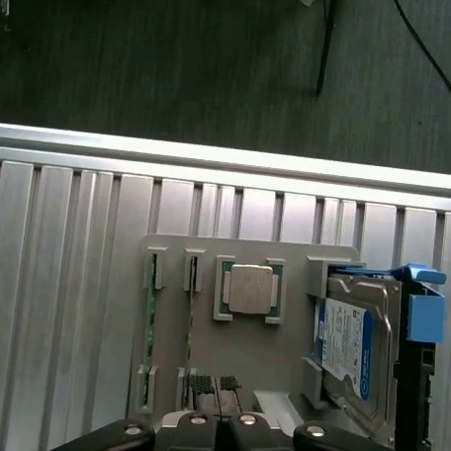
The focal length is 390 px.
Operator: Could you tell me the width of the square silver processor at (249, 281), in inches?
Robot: roughly 1.6 inches
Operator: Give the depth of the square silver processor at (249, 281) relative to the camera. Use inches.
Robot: roughly 13.9 inches
